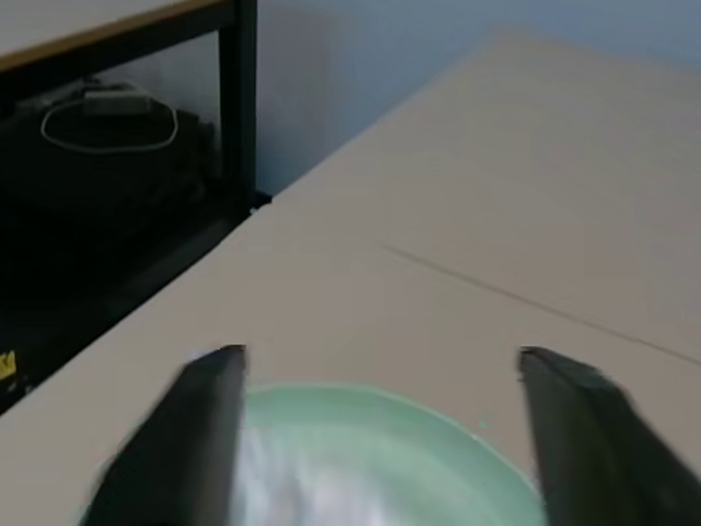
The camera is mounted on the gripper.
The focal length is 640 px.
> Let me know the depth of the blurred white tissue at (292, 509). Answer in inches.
I'd estimate 10.4 in.
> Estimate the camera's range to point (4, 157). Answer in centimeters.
Estimated at 161.3 cm.
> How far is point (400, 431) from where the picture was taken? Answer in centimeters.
Somewhere near 28.8 cm.
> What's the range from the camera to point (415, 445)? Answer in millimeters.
Its depth is about 284 mm.
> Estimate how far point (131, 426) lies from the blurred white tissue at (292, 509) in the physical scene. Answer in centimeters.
About 9.6 cm, straight-line.
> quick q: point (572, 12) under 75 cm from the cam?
No.
